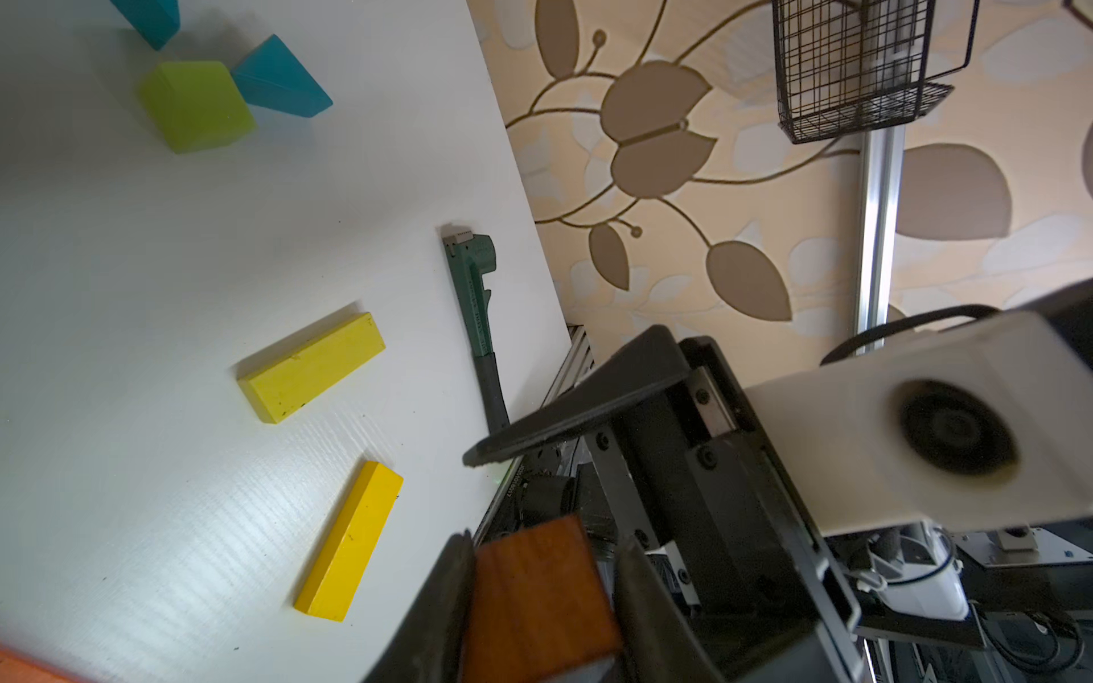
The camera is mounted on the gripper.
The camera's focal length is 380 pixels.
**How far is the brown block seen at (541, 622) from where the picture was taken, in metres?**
roughly 0.076 metres

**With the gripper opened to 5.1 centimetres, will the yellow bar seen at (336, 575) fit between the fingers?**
yes

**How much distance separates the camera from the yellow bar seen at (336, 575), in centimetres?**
roughly 24.3 centimetres

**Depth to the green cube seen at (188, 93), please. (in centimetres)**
roughly 18.4 centimetres

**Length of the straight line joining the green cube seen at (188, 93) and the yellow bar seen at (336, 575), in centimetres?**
roughly 26.2 centimetres

